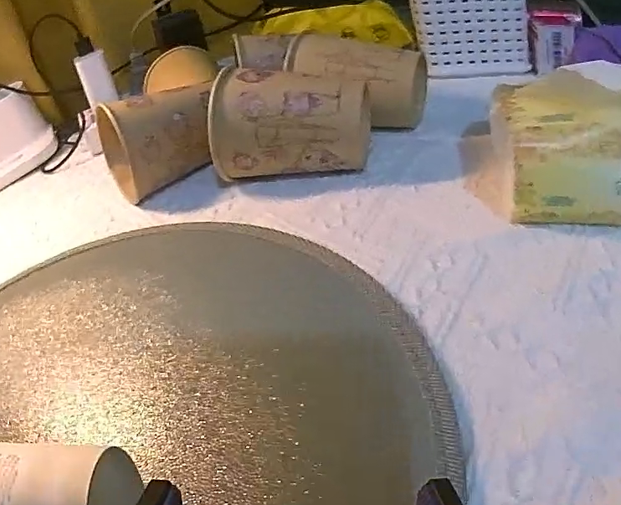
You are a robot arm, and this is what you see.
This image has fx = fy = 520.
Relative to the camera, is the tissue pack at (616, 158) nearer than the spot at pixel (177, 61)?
yep
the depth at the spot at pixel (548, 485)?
133 mm
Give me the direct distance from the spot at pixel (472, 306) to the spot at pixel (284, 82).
165 mm
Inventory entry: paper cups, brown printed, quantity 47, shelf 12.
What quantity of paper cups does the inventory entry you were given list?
47 paper cups
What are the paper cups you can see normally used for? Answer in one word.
Drinking
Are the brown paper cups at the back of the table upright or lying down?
Most of them are lying on their sides.
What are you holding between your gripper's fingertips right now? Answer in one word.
Nothing
